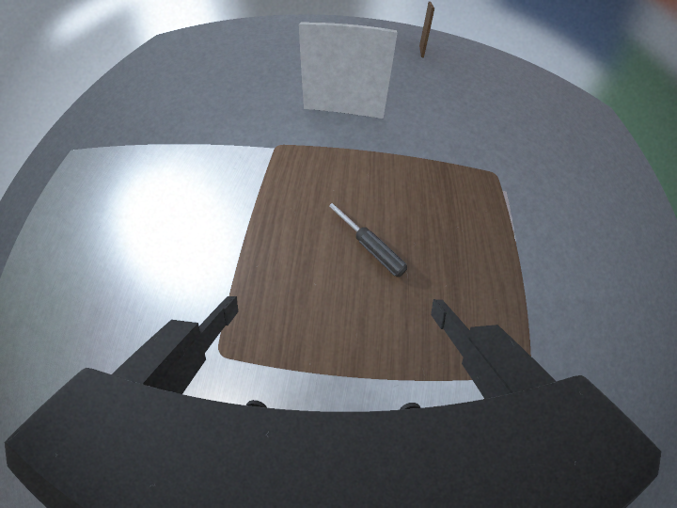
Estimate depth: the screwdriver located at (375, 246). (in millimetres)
335 millimetres
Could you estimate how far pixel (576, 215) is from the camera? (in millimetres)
1507 millimetres
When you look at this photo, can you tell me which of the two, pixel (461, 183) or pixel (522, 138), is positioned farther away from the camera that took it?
pixel (522, 138)
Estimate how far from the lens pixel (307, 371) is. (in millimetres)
286 millimetres
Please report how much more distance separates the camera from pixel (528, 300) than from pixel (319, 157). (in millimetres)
786 millimetres
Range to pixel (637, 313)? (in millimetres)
1153 millimetres
